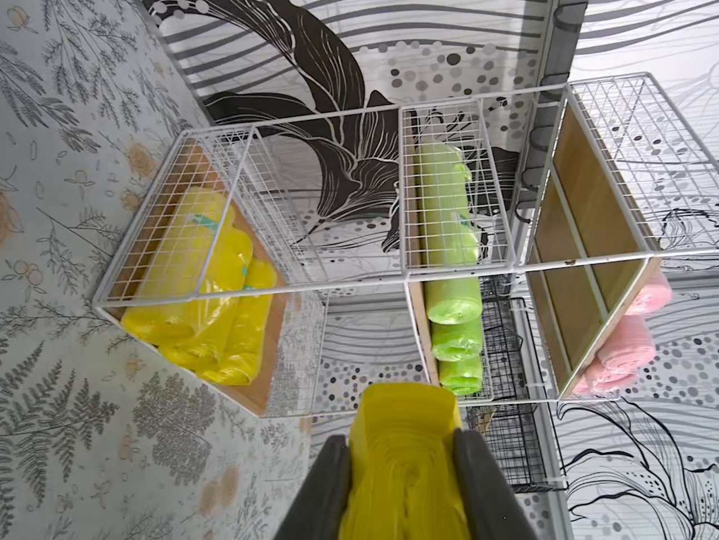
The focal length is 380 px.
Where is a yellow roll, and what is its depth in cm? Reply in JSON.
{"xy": [404, 518], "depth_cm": 6.7}
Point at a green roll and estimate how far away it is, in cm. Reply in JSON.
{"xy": [460, 374], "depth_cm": 42.3}
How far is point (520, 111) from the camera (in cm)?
50.9
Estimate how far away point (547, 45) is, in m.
0.40
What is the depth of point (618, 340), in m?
0.36
